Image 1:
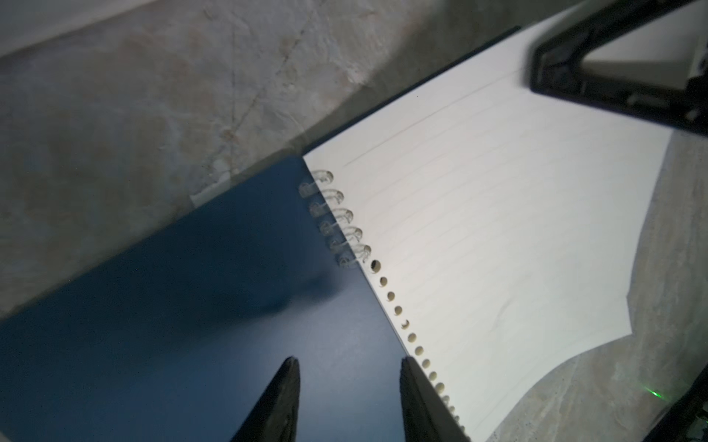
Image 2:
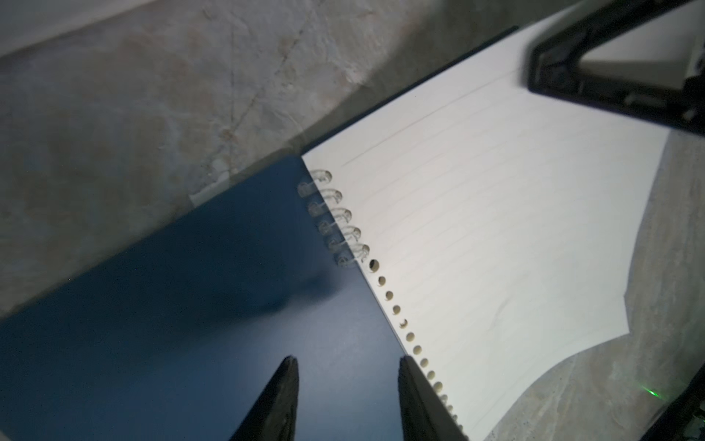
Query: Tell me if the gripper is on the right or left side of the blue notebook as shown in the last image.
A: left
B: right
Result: B
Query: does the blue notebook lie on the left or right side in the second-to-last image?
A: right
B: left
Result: B
